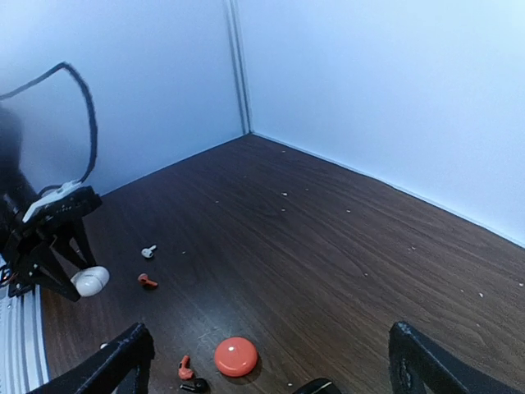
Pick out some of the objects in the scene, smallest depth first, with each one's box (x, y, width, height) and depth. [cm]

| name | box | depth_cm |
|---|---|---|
| small white plastic part | [22, 181, 60, 42] | 23.0 |
| small red plastic part | [178, 355, 16, 25] | 26.1 |
| red round button | [215, 337, 43, 41] | 27.0 |
| small red plastic part | [138, 273, 20, 14] | 38.8 |
| small white plastic part | [141, 245, 16, 14] | 44.4 |

